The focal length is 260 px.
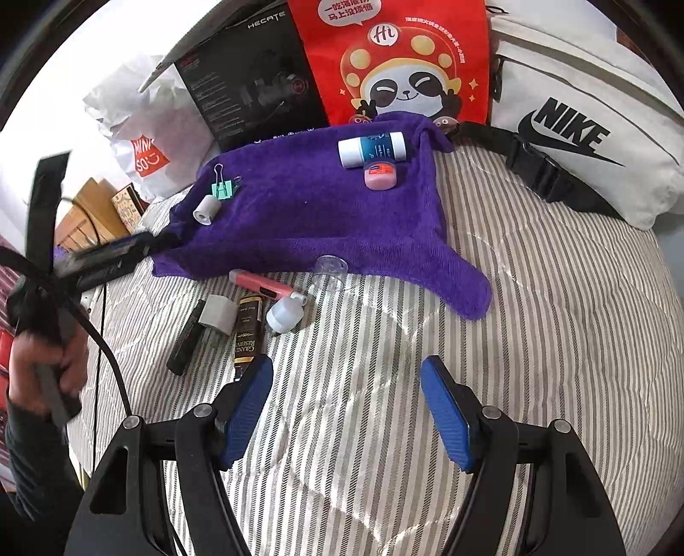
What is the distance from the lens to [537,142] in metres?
0.22

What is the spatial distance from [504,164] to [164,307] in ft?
1.49

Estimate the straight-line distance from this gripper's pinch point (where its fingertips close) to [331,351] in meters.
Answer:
0.07

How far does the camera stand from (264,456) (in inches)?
6.23

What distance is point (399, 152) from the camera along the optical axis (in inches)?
10.36

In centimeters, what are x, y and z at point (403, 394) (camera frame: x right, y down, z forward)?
(3.7, 7.0, 16.4)

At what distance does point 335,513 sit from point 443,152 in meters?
0.38

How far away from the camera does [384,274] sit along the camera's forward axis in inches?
8.26

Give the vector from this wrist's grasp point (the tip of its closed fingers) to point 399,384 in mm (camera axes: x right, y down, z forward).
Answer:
(34, 27, 39)

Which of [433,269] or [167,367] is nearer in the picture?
[433,269]

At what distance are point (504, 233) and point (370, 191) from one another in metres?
0.14

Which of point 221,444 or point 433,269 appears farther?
point 433,269

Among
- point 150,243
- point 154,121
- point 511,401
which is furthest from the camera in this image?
point 154,121

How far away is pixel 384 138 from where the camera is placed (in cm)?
25.9

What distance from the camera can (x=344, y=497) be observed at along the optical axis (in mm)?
133

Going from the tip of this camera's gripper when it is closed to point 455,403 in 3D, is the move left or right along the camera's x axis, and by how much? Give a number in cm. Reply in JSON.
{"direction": "right", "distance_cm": 3.4}

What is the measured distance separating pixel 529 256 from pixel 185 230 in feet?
1.31

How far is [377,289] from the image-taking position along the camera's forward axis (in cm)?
20.9

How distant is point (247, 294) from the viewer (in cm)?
24.0

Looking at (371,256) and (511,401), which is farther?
(371,256)

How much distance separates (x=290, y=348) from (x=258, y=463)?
9.6cm

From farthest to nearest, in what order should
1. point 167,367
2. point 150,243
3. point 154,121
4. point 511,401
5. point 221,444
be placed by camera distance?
point 154,121
point 167,367
point 150,243
point 511,401
point 221,444

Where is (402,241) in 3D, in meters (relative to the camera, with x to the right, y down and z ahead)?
(0.038, -0.035, 0.180)

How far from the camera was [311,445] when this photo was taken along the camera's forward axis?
158 mm

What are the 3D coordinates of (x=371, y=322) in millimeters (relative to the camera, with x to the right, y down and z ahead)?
(18, 24, 196)

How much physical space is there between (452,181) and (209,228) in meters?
0.30

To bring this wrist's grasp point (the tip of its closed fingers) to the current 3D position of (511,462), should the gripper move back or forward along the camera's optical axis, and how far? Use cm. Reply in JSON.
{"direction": "back", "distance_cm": 8.3}
